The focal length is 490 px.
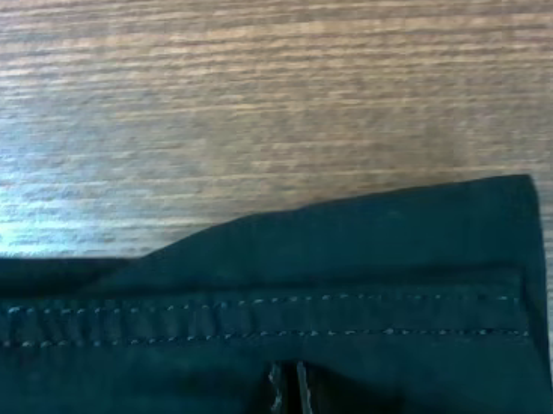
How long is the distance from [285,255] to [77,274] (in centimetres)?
4.7

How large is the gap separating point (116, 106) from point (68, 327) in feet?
0.170

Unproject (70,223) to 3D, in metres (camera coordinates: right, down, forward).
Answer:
(-0.046, 0.004, 0.113)

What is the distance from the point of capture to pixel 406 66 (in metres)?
0.109

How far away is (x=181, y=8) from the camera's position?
11.7 cm

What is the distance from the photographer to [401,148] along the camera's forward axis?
0.107 meters

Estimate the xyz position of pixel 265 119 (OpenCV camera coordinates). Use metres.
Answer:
(-0.002, -0.020, 0.111)

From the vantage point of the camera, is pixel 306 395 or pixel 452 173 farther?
pixel 452 173

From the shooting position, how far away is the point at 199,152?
0.112 m

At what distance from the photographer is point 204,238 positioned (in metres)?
0.109

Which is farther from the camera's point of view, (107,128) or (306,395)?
(107,128)

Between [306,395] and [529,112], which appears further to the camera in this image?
[529,112]

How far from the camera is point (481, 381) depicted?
0.327 ft

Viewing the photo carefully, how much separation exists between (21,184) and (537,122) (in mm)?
117

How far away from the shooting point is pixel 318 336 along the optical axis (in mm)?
106

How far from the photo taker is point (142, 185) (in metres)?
0.112

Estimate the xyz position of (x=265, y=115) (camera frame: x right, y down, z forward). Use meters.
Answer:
(-0.002, -0.021, 0.111)

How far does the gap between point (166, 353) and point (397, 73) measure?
0.268ft

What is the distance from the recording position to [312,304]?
0.349 feet

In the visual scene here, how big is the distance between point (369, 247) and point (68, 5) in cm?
9.2

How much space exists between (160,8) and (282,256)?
0.215ft
